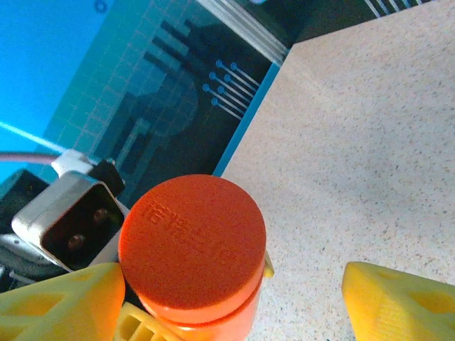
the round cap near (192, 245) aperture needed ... 4.9 cm
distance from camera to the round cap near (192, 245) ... 9.3 cm
